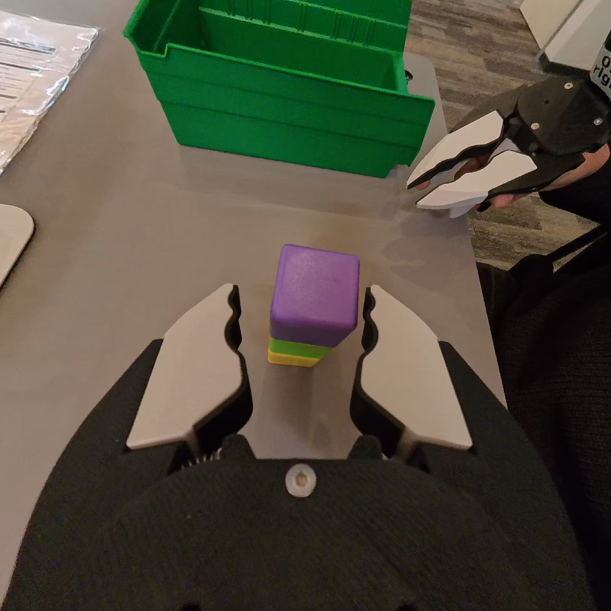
How far does the green bin at column 281, row 109 lie from the point of view of this shot?
1. 4.7 cm
2. 8.3 cm
3. 14.7 cm
4. 26.1 cm
4
Tell me if the grey table at column 165, row 231 is beyond 10 cm from the camera.
1. No
2. Yes
2
Give the depth of the spot at pixel column 307, row 410 relative to the camera.
1. 22.1 cm
2. 46.0 cm
3. 10.6 cm
4. 95.7 cm
1
